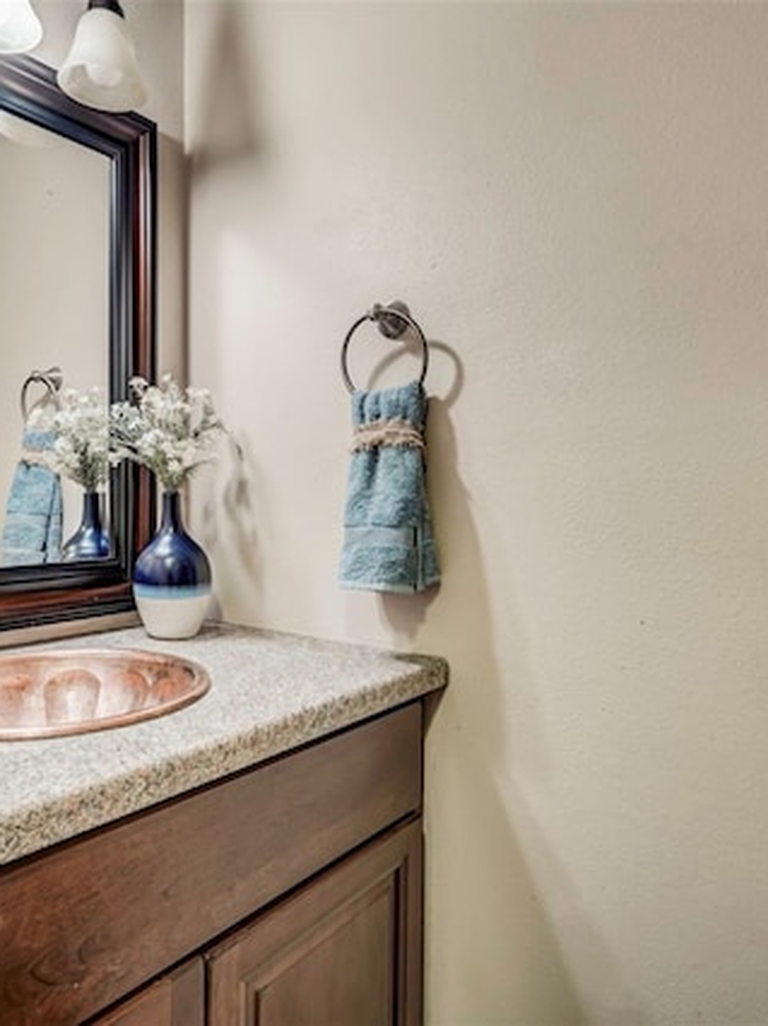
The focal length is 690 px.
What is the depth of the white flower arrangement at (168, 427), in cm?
125.8
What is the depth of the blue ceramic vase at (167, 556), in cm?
123.2
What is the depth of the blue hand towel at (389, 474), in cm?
106.8
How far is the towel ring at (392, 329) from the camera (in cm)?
112.5
